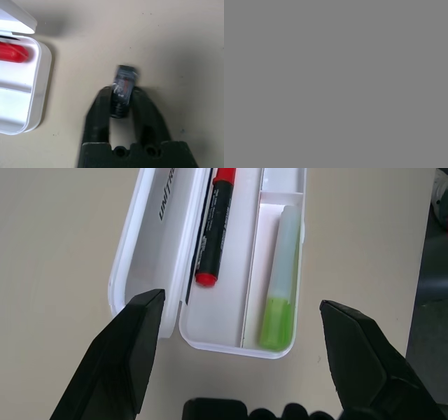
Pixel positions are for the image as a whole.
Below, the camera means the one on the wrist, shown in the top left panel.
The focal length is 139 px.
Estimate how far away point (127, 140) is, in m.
0.123
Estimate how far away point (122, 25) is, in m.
0.131
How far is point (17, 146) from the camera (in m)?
0.133
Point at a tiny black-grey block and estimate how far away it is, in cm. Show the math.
Pixel: (123, 84)
Edges: (114, 117), (128, 66)
Size in pixels = sqrt((128 - 114)**2 + (117 - 66)**2) = 53 px
Physical size ~ 4.4 cm
Depth = focal length * physical size / size in pixels = 139 * 4.4 / 53 = 11.5 cm
